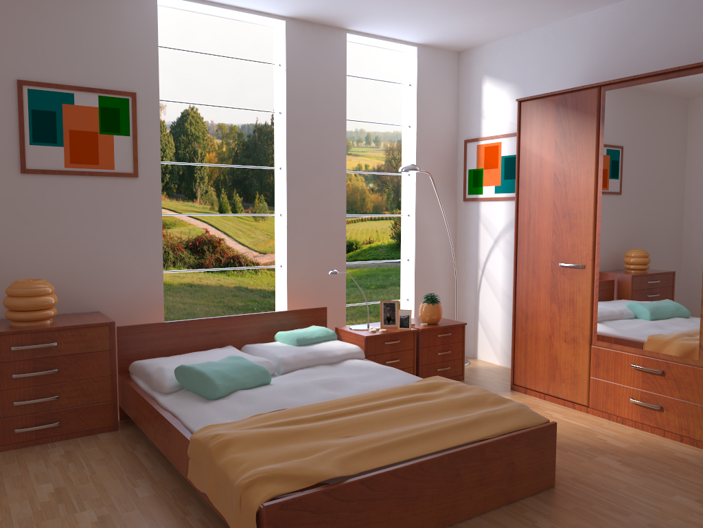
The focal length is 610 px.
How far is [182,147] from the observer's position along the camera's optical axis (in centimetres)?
602

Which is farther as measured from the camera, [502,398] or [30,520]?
[502,398]

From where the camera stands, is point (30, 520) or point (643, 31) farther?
point (643, 31)

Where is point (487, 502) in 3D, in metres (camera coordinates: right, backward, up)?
(0.56, -2.49, -0.97)

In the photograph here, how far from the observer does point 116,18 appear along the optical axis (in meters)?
3.65

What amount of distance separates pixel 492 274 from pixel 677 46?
208 cm

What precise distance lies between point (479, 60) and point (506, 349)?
92.9 inches

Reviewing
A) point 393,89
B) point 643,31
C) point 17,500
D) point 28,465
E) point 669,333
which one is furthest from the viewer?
point 393,89

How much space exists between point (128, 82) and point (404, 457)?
9.19 feet

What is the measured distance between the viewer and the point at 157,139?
3837 millimetres

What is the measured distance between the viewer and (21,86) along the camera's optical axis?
3.39 metres

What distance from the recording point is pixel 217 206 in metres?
6.25

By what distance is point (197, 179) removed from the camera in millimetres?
6124

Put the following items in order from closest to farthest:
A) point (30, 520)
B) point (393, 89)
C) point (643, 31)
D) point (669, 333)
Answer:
point (30, 520) < point (669, 333) < point (643, 31) < point (393, 89)

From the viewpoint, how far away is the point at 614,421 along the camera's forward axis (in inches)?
142

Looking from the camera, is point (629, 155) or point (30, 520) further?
point (629, 155)

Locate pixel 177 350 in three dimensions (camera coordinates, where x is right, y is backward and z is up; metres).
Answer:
(-1.07, -3.74, -0.53)

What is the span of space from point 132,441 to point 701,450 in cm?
299

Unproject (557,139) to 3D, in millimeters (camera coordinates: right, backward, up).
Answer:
(1300, -3848, 788)

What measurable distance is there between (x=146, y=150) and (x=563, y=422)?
3023 millimetres

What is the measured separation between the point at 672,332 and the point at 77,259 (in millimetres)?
3401

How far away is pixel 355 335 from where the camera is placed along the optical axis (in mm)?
4054

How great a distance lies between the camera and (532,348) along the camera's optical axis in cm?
408
